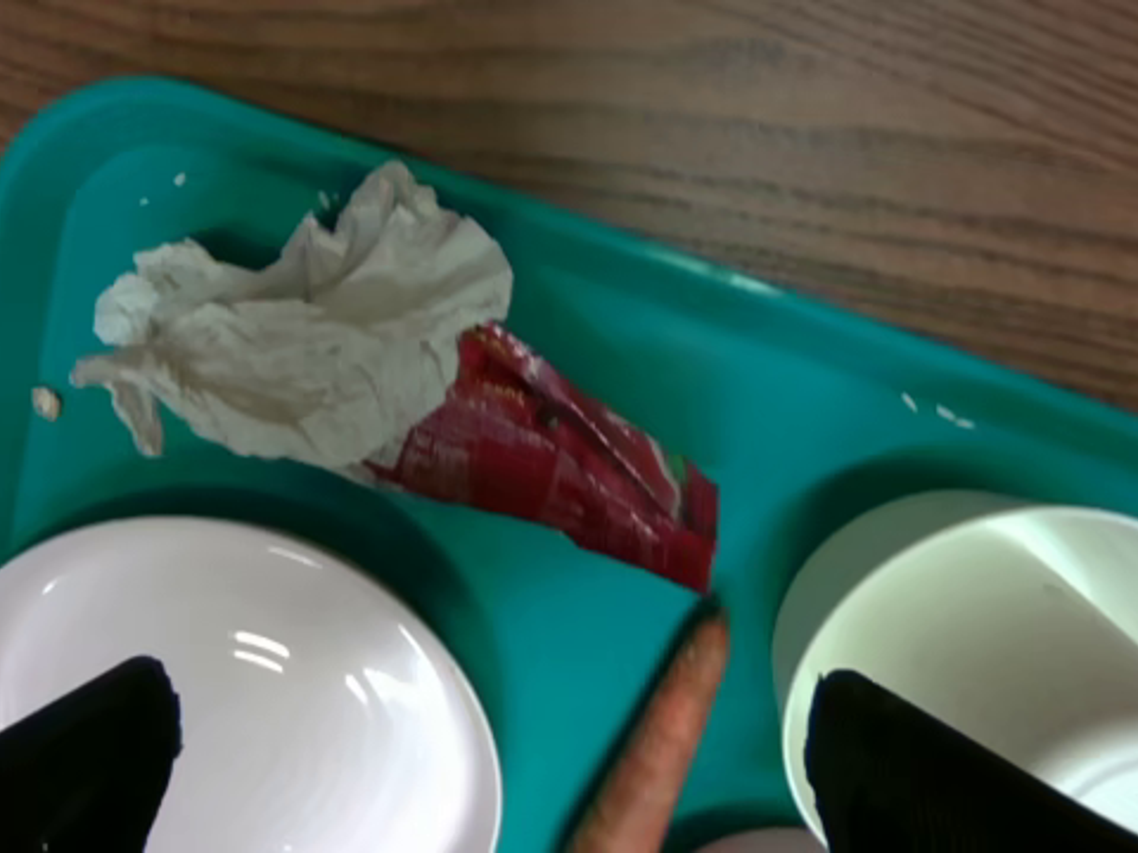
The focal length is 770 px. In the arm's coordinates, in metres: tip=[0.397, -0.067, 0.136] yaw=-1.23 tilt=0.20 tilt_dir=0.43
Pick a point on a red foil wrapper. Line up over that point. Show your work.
Red foil wrapper: pixel (522, 451)
Going straight down, the gripper lands at: (500, 440)
Offset right in the image ≈ 0.007 m
Offset up in the image ≈ -0.002 m
Image right, in the arm's axes = (cos(yaw), sin(yaw)) = (cos(-1.23), sin(-1.23)) = (0.334, -0.942)
Image up, in the arm's axes = (-sin(yaw), cos(yaw)) = (0.942, 0.334)
Move = offset right × image right + offset up × image up = 0.007 × (0.334, -0.942) + (-0.002) × (0.942, 0.334) = (0.000, -0.007) m
Target = tip + move = (0.397, -0.067) + (0.000, -0.007) = (0.397, -0.074) m
Distance to move = √(0.000² + (-0.007)²) = 0.007 m
Lined up before moving (within 0.02 m)? 0.007 < 0.02, so yes
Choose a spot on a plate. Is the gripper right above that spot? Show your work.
Plate: pixel (337, 759)
Going straight down, the gripper lands at: (500, 440)
Offset right in the image ≈ -0.053 m
Offset up in the image ≈ -0.116 m
Image right, in the arm's axes = (cos(yaw), sin(yaw)) = (cos(-1.23), sin(-1.23)) = (0.334, -0.942)
Image up, in the arm's axes = (-sin(yaw), cos(yaw)) = (0.942, 0.334)
Move = offset right × image right + offset up × image up = -0.053 × (0.334, -0.942) + (-0.116) × (0.942, 0.334) = (-0.127, 0.011) m
Target = tip + move = (0.397, -0.067) + (-0.127, 0.011) = (0.270, -0.056) m
Distance to move = √((-0.127)² + 0.011²) = 0.127 m
Lined up (within 0.02 m)? 0.127 ≥ 0.02, so no
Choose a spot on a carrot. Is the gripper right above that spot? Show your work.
Carrot: pixel (627, 818)
Going straight down, the gripper lands at: (500, 440)
Offset right in the image ≈ 0.042 m
Offset up in the image ≈ -0.122 m
Image right, in the arm's axes = (cos(yaw), sin(yaw)) = (cos(-1.23), sin(-1.23)) = (0.334, -0.942)
Image up, in the arm's axes = (-sin(yaw), cos(yaw)) = (0.942, 0.334)
Move = offset right × image right + offset up × image up = 0.042 × (0.334, -0.942) + (-0.122) × (0.942, 0.334) = (-0.101, -0.080) m
Target = tip + move = (0.397, -0.067) + (-0.101, -0.080) = (0.296, -0.147) m
Distance to move = √((-0.101)² + (-0.080)²) = 0.129 m
Lined up (within 0.02 m)? 0.129 ≥ 0.02, so no
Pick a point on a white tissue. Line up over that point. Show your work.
White tissue: pixel (295, 354)
Going straight down, the gripper lands at: (500, 440)
Offset right in the image ≈ -0.048 m
Offset up in the image ≈ 0.028 m
Image right, in the arm's axes = (cos(yaw), sin(yaw)) = (cos(-1.23), sin(-1.23)) = (0.334, -0.942)
Image up, in the arm's axes = (-sin(yaw), cos(yaw)) = (0.942, 0.334)
Move = offset right × image right + offset up × image up = -0.048 × (0.334, -0.942) + 0.028 × (0.942, 0.334) = (0.010, 0.055) m
Target = tip + move = (0.397, -0.067) + (0.010, 0.055) = (0.407, -0.012) m
Distance to move = √(0.010² + 0.055²) = 0.056 m
Lined up before moving (within 0.02 m)? 0.056 ≥ 0.02, so no
